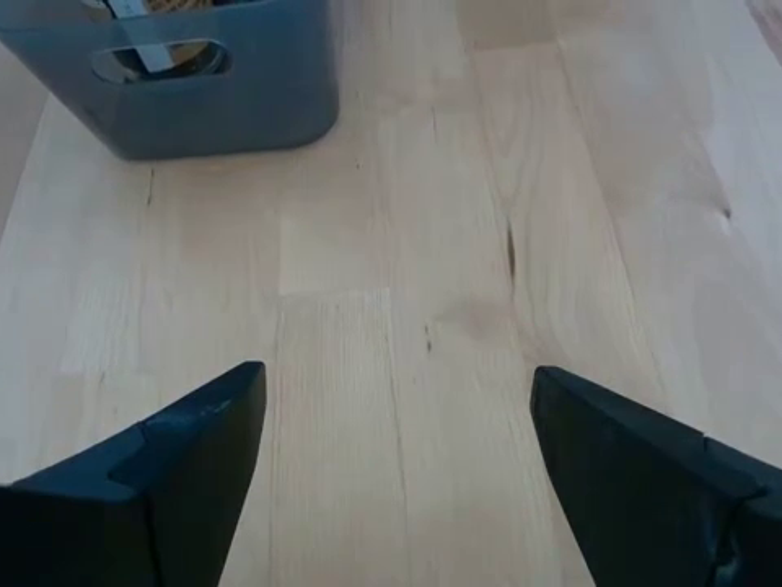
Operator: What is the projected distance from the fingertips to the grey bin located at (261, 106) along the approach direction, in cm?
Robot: 14.2 cm
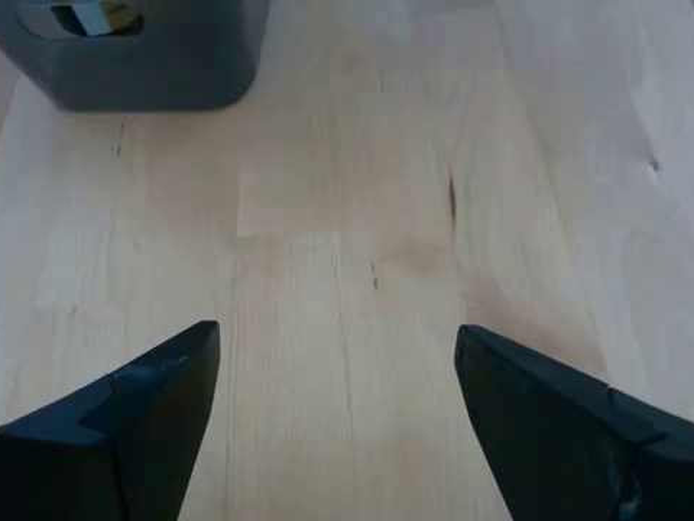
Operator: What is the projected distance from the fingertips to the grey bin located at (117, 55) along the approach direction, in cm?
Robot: 13.4 cm
